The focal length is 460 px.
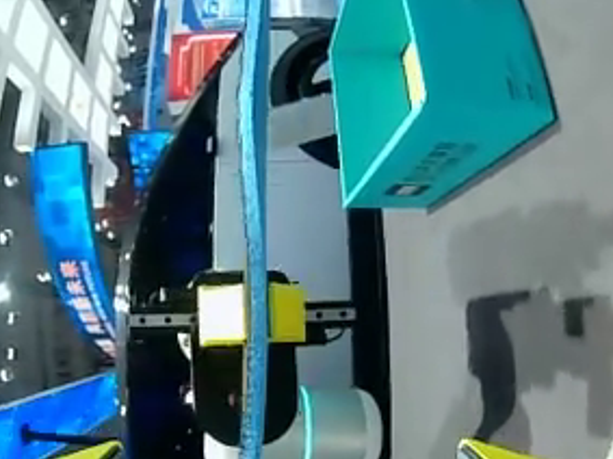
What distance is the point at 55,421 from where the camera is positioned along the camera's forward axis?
229.03 inches

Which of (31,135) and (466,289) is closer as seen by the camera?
(466,289)

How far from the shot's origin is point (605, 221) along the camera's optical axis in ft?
1.061

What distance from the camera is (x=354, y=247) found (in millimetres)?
2774

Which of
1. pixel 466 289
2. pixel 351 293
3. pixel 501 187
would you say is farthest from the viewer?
pixel 351 293

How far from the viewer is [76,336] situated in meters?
6.430

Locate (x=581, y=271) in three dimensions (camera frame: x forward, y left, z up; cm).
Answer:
(35.6, -24.5, -3.0)

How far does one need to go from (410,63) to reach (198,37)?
6.538 m

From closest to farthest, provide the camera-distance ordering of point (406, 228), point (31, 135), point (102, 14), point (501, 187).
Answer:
1. point (501, 187)
2. point (406, 228)
3. point (31, 135)
4. point (102, 14)

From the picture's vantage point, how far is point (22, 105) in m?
5.765

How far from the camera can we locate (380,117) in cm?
75.7

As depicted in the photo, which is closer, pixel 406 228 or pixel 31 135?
pixel 406 228

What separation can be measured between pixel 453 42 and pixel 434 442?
23.70 inches

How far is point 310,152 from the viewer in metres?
2.829

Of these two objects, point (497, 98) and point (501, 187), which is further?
point (501, 187)

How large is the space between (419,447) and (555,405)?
0.436m

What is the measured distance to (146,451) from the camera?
254.3 cm

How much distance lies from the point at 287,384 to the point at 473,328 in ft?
1.234

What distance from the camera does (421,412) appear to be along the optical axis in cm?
75.0

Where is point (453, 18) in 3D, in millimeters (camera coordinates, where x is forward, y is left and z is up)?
(388, -138, 203)

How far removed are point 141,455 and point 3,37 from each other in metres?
5.995

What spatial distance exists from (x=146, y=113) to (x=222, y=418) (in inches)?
273.39

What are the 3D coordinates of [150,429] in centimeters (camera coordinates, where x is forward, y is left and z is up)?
(257.7, 98.5, -124.2)
